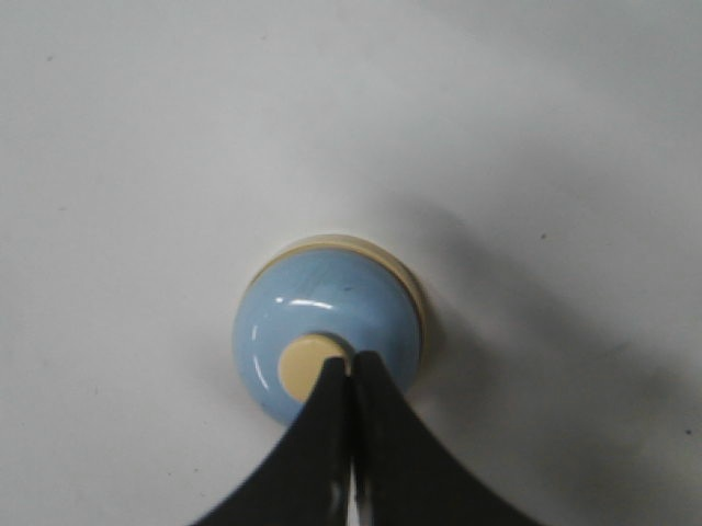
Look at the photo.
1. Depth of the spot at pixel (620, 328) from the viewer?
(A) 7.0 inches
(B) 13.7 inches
A
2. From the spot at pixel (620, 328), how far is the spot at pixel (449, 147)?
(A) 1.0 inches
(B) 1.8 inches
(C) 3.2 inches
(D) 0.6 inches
C
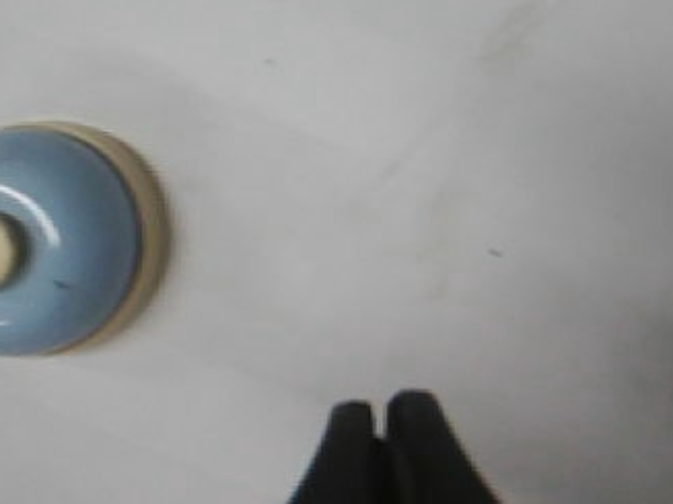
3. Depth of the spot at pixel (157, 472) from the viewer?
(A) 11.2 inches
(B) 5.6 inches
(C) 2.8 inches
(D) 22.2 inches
A
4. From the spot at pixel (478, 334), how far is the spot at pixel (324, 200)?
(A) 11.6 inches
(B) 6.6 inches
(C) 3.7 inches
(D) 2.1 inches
D
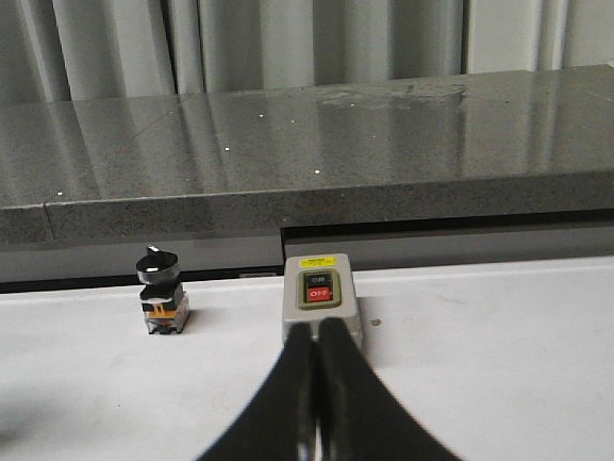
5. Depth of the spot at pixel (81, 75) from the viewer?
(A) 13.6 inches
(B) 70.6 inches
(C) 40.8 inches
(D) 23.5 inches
C
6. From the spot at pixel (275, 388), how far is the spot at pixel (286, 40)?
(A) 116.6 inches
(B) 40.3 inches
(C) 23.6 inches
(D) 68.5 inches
B
